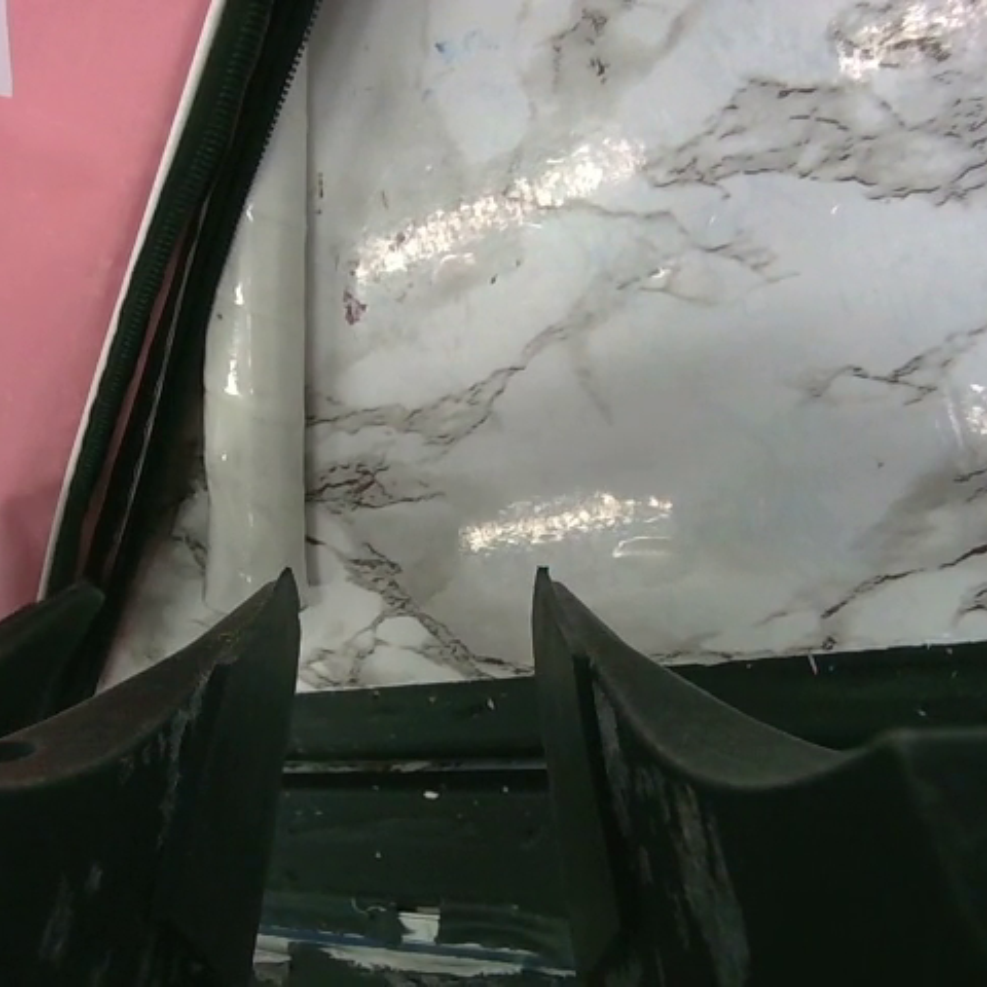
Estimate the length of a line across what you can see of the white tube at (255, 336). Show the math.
Physical size ~ 2.4 cm
Endpoints: (208, 336), (303, 337)
Apparent size = sqrt((303 - 208)**2 + (337 - 336)**2) = 95 px
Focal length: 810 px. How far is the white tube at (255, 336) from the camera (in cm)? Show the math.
Depth = focal length * physical size / apparent size = 810 * 2.4 / 95 = 20.5 cm
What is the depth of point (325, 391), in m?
0.22
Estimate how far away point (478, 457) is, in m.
0.21
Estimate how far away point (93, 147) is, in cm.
18.1
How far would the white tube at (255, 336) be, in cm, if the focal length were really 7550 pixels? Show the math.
Depth = focal length * physical size / apparent size = 7550 * 2.4 / 95 = 190.7 cm
